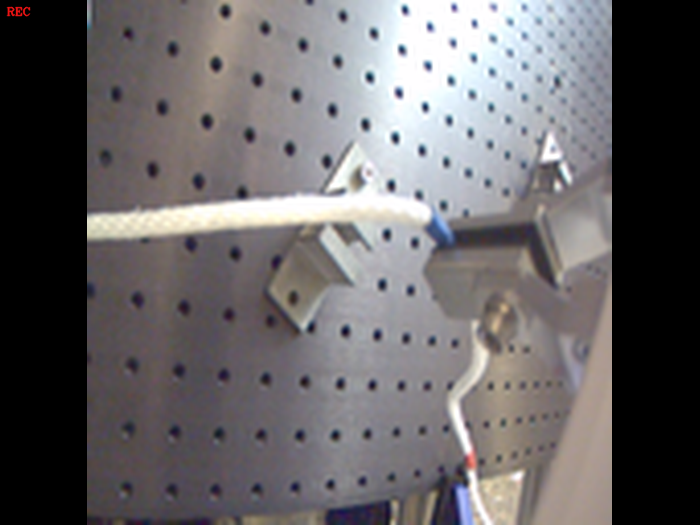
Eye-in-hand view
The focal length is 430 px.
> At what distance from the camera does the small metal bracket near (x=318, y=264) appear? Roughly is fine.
241 millimetres.
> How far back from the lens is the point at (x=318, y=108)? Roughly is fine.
Its depth is about 248 millimetres.
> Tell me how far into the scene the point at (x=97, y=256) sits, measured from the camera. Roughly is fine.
Depth: 181 millimetres.
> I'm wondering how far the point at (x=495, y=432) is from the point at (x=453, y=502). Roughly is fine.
approx 68 millimetres
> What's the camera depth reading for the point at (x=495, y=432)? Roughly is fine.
Its depth is about 347 millimetres.
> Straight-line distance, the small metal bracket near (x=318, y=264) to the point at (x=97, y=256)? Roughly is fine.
Around 119 millimetres.
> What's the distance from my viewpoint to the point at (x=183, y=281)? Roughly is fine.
Around 206 millimetres.
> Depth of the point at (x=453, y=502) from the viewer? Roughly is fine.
About 303 millimetres.
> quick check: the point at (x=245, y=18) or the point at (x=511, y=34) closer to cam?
The point at (x=245, y=18) sits closer.
